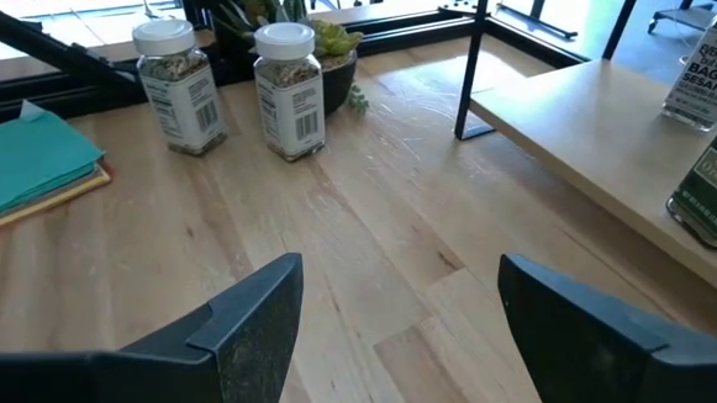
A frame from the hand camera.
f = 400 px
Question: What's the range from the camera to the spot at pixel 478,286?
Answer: 26.5 centimetres

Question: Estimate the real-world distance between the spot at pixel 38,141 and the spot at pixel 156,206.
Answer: 13.6 centimetres

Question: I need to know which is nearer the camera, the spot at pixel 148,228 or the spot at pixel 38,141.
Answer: the spot at pixel 148,228

